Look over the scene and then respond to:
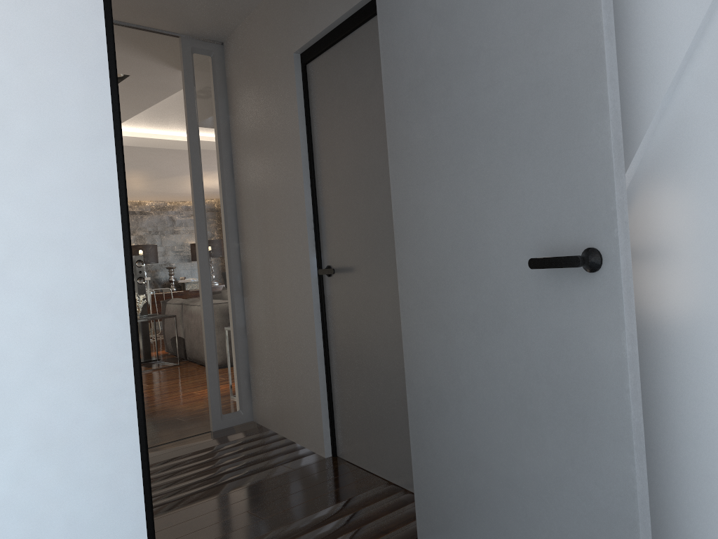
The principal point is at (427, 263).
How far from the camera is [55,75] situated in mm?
1383

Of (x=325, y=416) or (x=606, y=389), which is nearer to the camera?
(x=606, y=389)

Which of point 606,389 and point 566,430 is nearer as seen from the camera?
point 606,389

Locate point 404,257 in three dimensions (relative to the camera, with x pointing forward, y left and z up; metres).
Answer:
(2.12, 0.08, 0.02)

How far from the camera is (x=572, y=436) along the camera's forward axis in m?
1.56

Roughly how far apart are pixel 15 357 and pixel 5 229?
0.89ft

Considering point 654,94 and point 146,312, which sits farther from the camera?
point 146,312

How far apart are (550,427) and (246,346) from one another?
2.90 meters

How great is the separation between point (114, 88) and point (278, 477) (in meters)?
2.05

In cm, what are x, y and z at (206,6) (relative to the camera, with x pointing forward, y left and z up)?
(348, 124, 145)

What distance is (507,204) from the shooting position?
66.5 inches

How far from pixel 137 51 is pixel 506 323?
3558 millimetres

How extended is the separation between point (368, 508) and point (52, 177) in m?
1.74

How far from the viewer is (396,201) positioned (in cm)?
214

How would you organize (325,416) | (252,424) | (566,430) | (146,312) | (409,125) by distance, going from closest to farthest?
(566,430)
(409,125)
(325,416)
(252,424)
(146,312)

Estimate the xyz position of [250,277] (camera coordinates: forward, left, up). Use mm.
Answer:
(3936, 1124, -91)

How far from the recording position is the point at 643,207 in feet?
5.08

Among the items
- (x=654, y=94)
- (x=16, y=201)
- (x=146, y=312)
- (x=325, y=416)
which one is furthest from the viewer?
(x=146, y=312)

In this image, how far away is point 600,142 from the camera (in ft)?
4.67

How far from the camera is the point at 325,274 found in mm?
3164

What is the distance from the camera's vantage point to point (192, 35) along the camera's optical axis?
153 inches

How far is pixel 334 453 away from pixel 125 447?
1.84 meters

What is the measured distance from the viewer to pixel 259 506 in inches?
103
